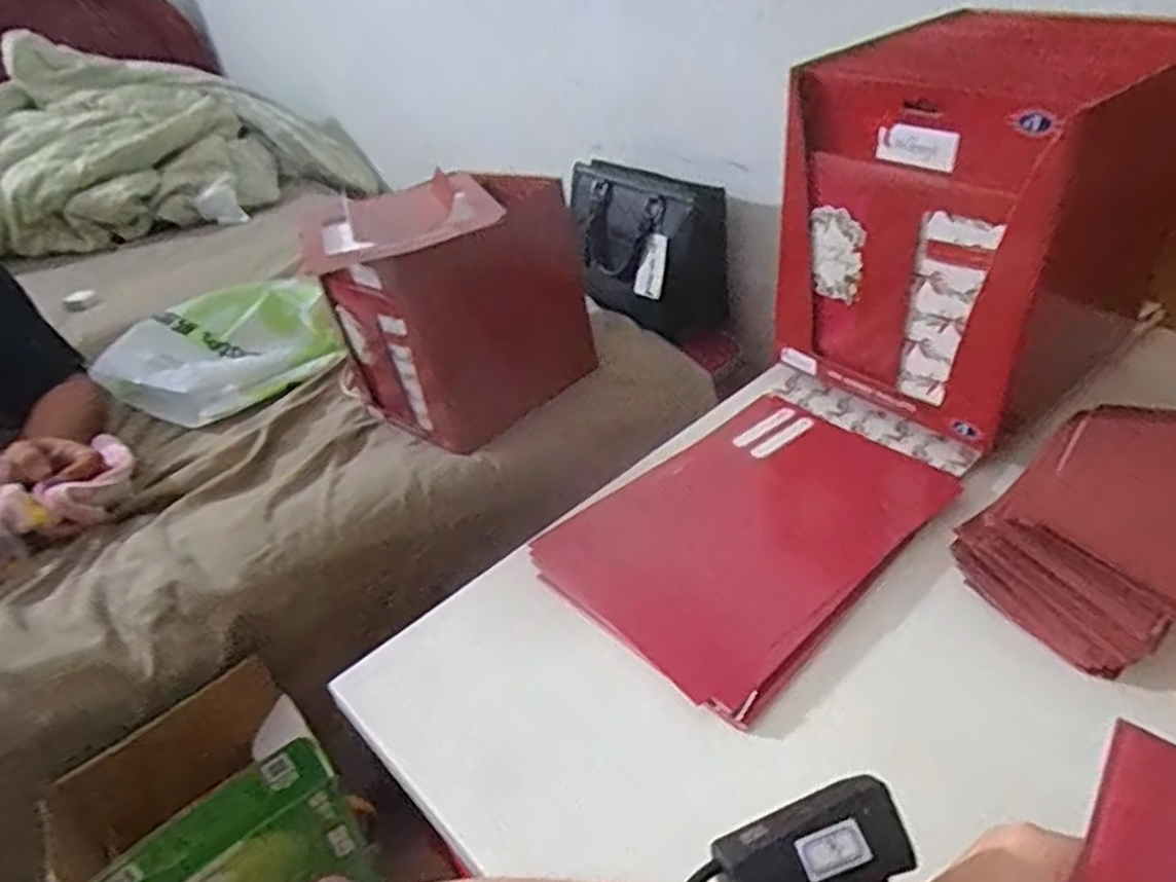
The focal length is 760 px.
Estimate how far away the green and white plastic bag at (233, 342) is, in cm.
104.2
